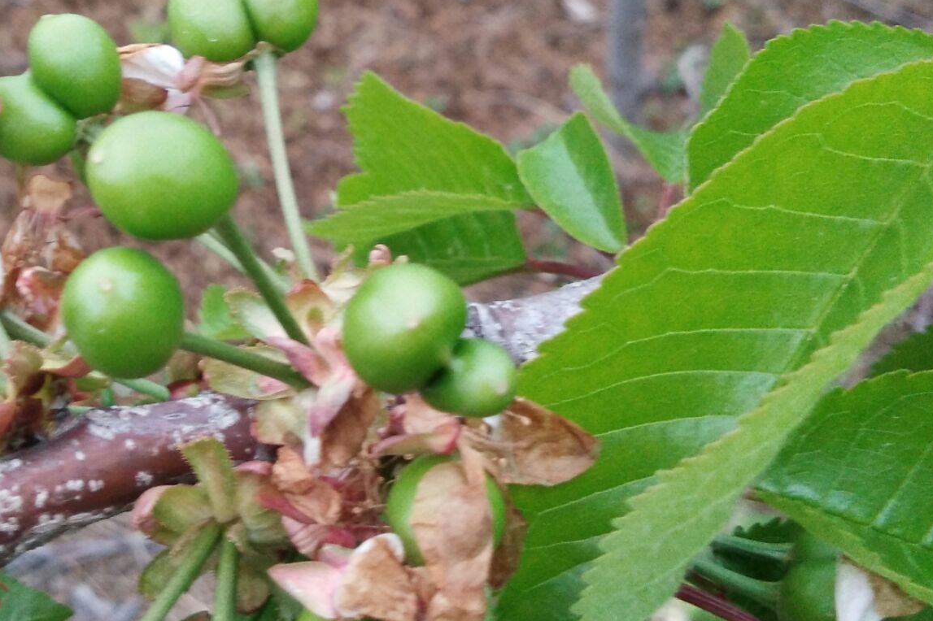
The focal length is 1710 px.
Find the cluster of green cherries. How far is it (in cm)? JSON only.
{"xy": [134, 341], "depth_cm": 13.5}
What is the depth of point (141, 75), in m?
0.162
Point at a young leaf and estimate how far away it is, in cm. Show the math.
Position in the image: (798, 83)
Edges: (689, 143), (926, 30)
Size in the image = √((926 - 689)² + (143 - 30)²) = 263 px
True size ≈ 2.3 cm
Depth = focal length · true size / size in the image = 1710 · 2.3 / 263 = 15.0 cm
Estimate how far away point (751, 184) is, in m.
0.129
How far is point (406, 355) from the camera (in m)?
0.129
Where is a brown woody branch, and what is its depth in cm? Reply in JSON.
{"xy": [29, 484], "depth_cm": 15.0}
